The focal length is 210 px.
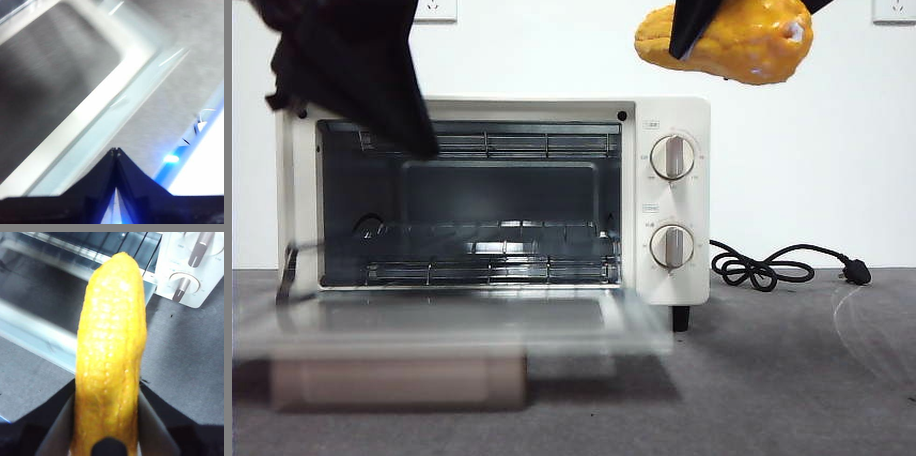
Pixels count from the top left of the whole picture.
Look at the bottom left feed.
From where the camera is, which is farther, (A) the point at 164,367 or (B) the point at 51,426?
(A) the point at 164,367

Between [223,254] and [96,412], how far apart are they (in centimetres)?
18.6

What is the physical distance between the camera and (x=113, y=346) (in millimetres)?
92

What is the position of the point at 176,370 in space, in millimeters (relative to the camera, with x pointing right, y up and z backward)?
(94, -39, -313)

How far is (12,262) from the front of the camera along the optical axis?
1.240 ft

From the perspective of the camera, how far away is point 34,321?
1.136 ft

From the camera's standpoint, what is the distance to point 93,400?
0.092 metres

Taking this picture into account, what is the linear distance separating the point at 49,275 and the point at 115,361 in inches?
12.68

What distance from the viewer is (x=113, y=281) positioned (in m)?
0.098

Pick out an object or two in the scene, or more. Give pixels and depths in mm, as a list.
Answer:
- cob (111, 353): 92 mm

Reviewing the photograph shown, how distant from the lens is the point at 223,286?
1.115ft

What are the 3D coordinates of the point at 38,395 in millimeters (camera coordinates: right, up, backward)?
(-112, -78, -316)

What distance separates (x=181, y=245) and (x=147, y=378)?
0.598ft

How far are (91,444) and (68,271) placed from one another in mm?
329

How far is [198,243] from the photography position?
174 millimetres

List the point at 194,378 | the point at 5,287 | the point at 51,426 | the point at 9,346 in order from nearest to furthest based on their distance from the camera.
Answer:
1. the point at 51,426
2. the point at 194,378
3. the point at 9,346
4. the point at 5,287

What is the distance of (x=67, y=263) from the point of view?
0.370 m

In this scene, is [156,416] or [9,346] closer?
[156,416]
